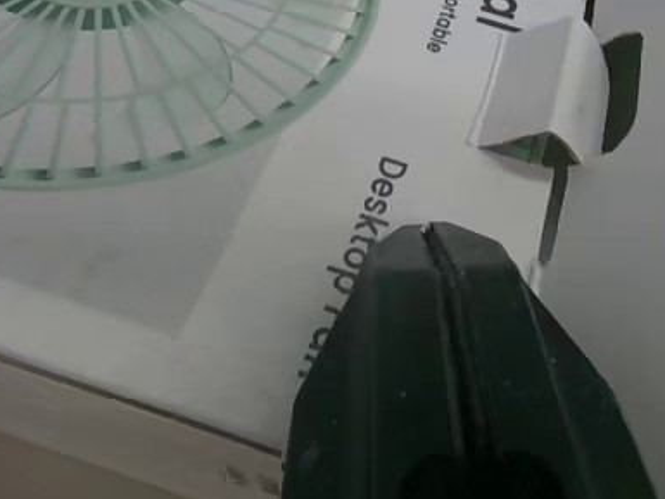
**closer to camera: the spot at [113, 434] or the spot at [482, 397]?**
The spot at [482, 397] sits closer.

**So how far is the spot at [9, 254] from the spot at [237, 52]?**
5.1 centimetres

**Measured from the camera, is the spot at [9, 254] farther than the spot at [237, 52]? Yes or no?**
No

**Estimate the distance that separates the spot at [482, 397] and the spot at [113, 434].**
Approximately 6.4 centimetres.

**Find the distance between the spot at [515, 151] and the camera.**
Roughly 11.5 centimetres from the viewpoint.

